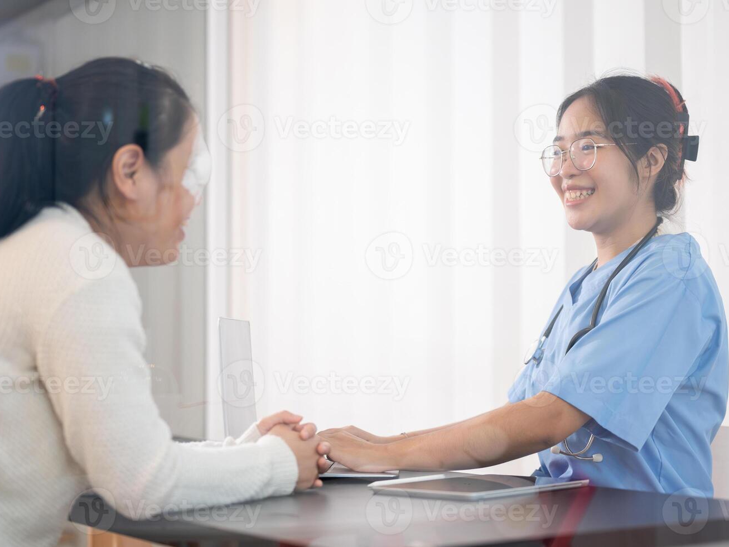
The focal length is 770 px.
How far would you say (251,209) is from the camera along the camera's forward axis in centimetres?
322

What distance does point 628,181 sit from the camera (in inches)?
55.4

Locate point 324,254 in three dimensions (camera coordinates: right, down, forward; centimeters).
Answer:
(-15, -7, 289)

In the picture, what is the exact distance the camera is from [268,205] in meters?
3.16

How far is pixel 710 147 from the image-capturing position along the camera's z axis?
1.84 metres

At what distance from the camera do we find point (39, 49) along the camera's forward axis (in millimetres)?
3028

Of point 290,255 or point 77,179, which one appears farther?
point 290,255

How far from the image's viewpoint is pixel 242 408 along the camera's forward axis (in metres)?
1.26

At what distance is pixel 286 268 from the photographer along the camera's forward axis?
9.98ft

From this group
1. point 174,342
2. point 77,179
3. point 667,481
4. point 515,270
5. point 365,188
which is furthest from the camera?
point 174,342

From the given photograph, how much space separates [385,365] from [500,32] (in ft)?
3.78

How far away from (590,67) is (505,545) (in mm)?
1684

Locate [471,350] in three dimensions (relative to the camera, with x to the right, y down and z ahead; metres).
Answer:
(0.33, 0.24, 2.37)

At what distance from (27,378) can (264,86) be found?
2.51 m

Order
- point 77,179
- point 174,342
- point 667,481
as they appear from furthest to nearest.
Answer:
point 174,342, point 667,481, point 77,179

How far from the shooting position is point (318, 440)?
103 centimetres

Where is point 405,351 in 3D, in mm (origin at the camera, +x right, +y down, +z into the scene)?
(140, 265, 2598)

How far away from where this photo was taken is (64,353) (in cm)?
80

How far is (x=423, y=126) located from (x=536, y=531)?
1961 mm

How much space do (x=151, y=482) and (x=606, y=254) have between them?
959 mm

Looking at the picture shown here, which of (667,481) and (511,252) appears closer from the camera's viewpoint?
(667,481)

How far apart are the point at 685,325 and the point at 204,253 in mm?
2421

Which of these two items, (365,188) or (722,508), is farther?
(365,188)
